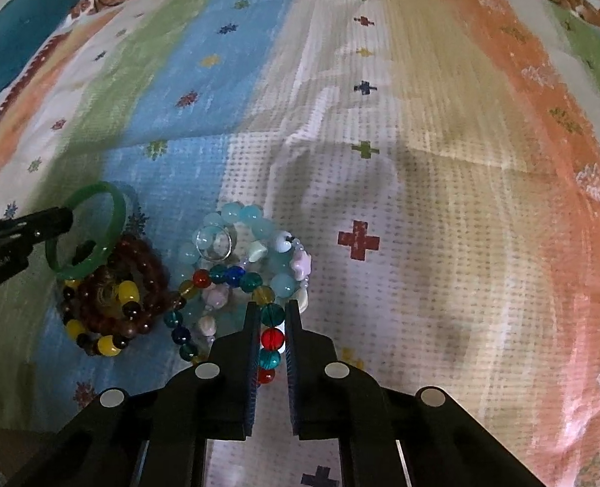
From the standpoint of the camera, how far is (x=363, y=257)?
0.480ft

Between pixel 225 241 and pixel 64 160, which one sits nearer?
pixel 225 241

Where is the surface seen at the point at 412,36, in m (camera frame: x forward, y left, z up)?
(0.221, -0.106, 0.187)

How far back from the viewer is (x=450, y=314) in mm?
131

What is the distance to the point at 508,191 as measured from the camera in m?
0.150

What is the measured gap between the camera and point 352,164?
0.167 metres

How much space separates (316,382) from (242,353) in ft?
0.077

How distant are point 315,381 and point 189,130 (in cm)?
19.1

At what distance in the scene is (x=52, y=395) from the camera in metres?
0.134

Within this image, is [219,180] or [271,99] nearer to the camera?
[219,180]

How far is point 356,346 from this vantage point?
132mm

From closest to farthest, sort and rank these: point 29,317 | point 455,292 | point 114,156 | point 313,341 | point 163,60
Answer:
point 313,341, point 455,292, point 29,317, point 114,156, point 163,60

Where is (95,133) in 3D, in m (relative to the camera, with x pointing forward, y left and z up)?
(0.227, 0.188, 0.103)

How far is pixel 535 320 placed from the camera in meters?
0.122

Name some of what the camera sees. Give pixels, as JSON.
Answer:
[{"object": "multicoloured glass bead bracelet", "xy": [272, 338]}]

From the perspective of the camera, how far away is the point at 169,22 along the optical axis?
294mm

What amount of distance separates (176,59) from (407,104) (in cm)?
22.6

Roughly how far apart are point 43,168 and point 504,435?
41.6 cm
